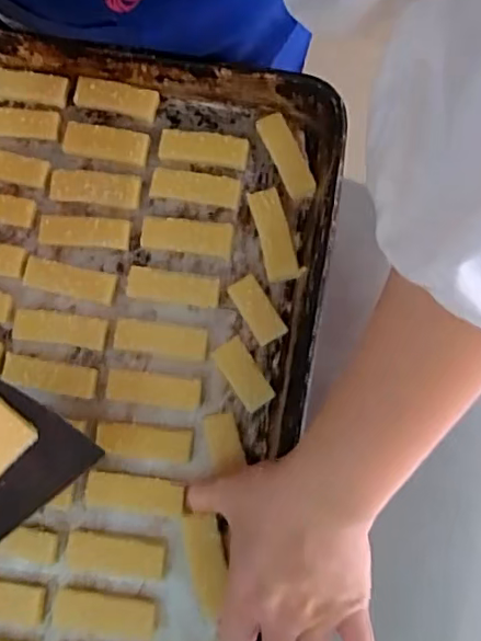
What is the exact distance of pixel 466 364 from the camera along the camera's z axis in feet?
1.07

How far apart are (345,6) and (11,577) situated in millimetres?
434

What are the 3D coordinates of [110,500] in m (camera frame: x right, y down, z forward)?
(-0.095, 0.129, 0.462)

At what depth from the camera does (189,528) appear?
456 millimetres

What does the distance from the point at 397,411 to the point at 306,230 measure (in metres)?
0.19

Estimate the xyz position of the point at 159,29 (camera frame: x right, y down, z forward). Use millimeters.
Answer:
(-58, -211, 433)

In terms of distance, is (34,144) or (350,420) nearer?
(350,420)

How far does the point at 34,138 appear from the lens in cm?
50.3

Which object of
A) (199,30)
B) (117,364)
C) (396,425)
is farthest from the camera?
(117,364)

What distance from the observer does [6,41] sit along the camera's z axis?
1.580 ft

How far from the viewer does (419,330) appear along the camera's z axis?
338mm

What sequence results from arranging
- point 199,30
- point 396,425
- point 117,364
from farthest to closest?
point 117,364
point 199,30
point 396,425

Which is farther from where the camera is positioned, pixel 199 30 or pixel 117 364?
pixel 117 364

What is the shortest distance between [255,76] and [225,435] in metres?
0.28

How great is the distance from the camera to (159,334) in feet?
1.59

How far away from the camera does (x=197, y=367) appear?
1.582 ft

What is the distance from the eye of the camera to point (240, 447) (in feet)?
1.54

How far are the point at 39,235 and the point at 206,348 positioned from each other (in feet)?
0.54

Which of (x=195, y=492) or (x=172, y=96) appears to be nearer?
(x=195, y=492)

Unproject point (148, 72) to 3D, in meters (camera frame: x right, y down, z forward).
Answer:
(-0.075, -0.202, 0.490)

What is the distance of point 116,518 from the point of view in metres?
0.47

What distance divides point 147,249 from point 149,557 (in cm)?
22.6
